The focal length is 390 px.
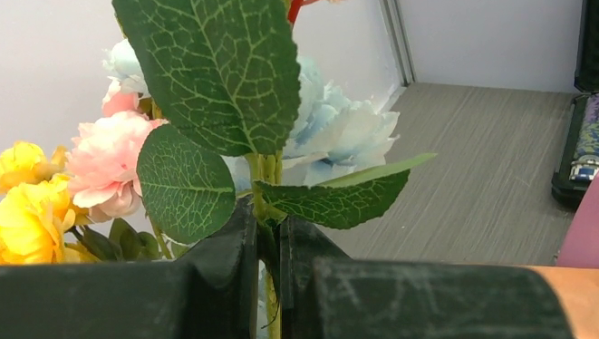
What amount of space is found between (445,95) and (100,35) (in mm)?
702

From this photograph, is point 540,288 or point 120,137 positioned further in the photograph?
point 120,137

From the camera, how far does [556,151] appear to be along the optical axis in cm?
66.6

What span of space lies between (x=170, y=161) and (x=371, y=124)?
94 mm

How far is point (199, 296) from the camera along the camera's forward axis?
0.04 meters

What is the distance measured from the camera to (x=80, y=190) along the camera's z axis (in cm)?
23.2

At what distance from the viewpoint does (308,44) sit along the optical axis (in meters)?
0.72

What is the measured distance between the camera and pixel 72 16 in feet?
1.42

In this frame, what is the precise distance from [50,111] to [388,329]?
511 millimetres

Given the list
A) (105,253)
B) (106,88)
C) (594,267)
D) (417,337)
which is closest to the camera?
(417,337)

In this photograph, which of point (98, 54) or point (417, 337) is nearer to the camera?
point (417, 337)

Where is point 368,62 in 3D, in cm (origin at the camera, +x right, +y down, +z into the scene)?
(15.1, -23.8, 86.7)

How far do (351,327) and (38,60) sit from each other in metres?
0.51

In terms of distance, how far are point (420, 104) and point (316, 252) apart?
85.6 centimetres

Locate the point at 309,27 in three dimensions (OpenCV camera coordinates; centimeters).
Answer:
(1.8, -26.1, 71.0)

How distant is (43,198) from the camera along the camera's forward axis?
22.8 cm

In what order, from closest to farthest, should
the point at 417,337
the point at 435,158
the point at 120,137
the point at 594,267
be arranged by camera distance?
the point at 417,337 → the point at 120,137 → the point at 594,267 → the point at 435,158

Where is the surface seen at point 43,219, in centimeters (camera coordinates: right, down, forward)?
(-13.9, 2.7, 20.4)

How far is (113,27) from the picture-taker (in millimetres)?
472

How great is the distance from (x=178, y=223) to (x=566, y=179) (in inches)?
23.61

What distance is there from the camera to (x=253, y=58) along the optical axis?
0.09 meters

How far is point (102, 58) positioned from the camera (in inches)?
18.52
